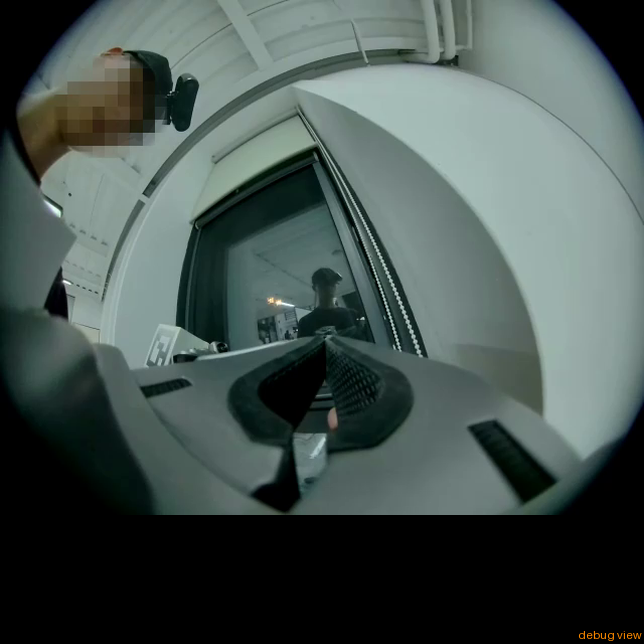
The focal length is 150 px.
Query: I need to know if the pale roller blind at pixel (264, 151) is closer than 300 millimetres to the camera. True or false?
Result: False.
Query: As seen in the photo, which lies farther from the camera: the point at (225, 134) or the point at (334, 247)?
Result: point at (225, 134)
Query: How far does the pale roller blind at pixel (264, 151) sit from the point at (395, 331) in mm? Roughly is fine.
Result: 922
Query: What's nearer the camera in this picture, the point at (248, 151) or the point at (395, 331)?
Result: point at (395, 331)
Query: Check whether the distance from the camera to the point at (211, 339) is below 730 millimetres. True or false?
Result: True.
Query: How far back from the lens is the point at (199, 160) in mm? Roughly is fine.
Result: 778
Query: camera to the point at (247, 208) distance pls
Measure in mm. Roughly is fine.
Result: 610
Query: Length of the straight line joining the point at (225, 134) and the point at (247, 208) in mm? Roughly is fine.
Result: 850
